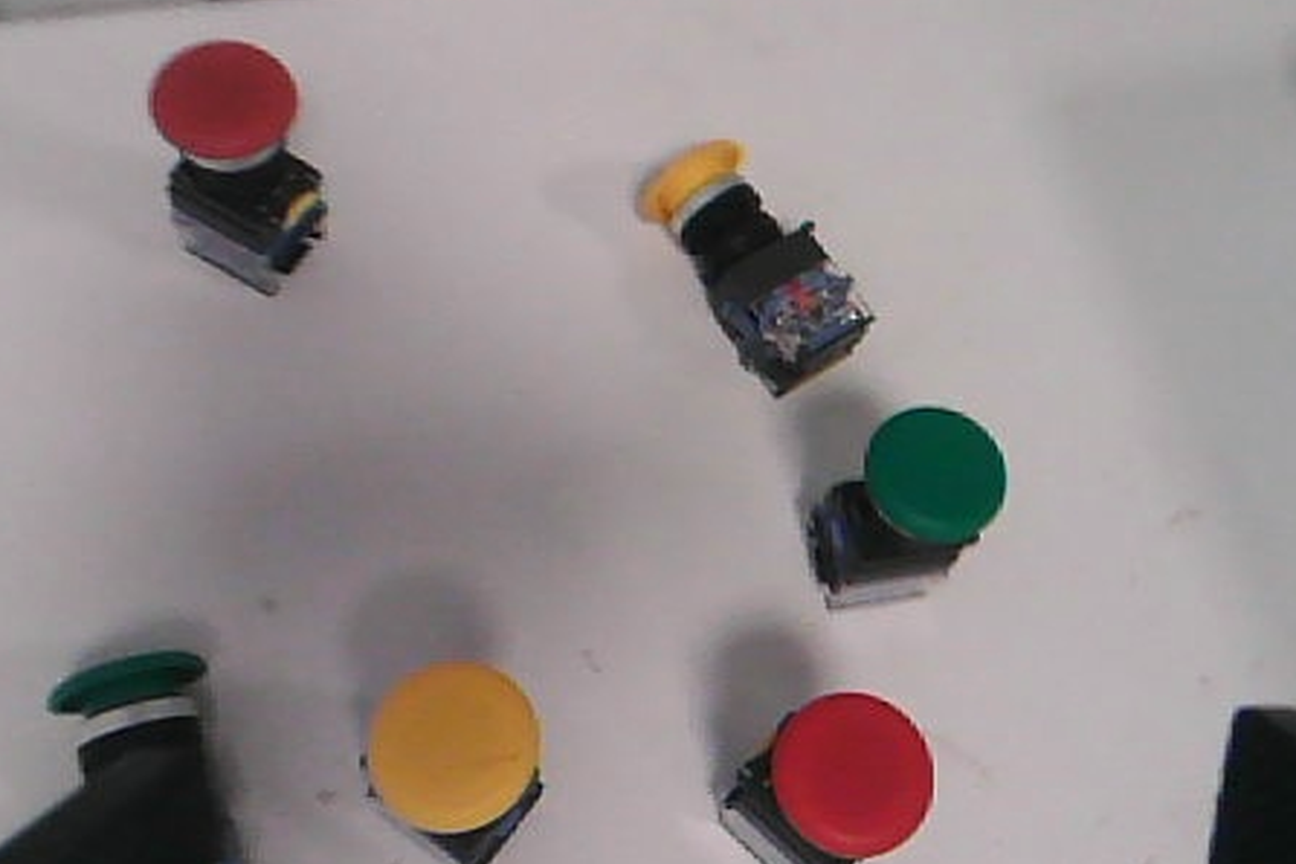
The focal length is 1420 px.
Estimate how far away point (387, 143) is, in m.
0.477
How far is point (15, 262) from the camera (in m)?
0.437
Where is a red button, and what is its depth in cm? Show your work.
Location: (853, 769)
Opposite edges: (852, 694), (852, 856)
Size in the image = 856 − 694 = 162 px
Actual size ≈ 3.7 cm
Depth = focal length × actual size / size in the image = 1420 × 3.7 / 162 = 32.4 cm
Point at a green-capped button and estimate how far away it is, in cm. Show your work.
Location: (937, 465)
Opposite edges: (884, 423), (984, 523)
Size in the image = √((984 − 884)² + (523 − 423)²) = 141 px
Actual size ≈ 3.7 cm
Depth = focal length × actual size / size in the image = 1420 × 3.7 / 141 = 37.3 cm
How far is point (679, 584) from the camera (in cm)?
42.8
